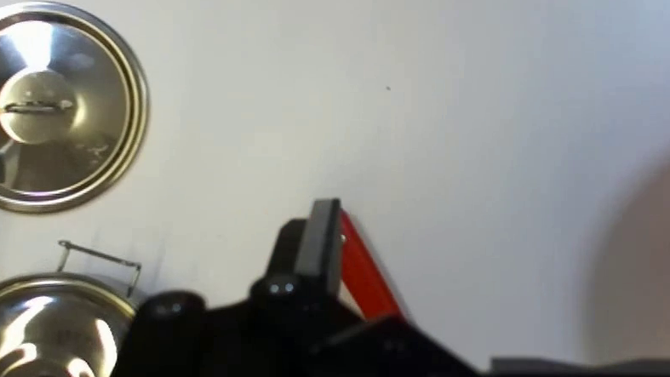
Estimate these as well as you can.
Give the depth of the spot at pixel 454,214 relative to the camera. In mm, please. Tell me briefly.
Answer:
Depth: 304 mm.
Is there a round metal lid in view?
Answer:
Yes, at the upper left.
What's the depth of the spot at pixel 332,210 in this frame (mm)? Tell me briefly.
Answer:
153 mm, roughly.
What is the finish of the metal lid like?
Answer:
It is smooth and shiny, with bright reflections.
Identify the one closer to the camera: the point located at 21,374 or the spot at pixel 185,46. Reply in plain English.
Answer:
The point located at 21,374, by the look of it.
Less than 100 mm from the camera: is that where the spot at pixel 429,262 is?
Answer:
No.
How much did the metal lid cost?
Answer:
The photo doesn't show what it cost, so I can't tell.
